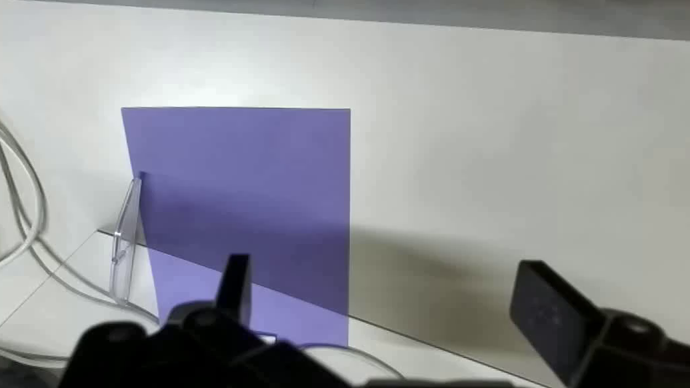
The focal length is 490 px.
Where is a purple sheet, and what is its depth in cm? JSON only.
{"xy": [251, 148], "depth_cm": 55.1}
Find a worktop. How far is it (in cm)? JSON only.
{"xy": [498, 130], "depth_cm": 50.3}
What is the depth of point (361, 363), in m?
0.661
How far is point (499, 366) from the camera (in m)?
0.631
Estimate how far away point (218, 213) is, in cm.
59.4
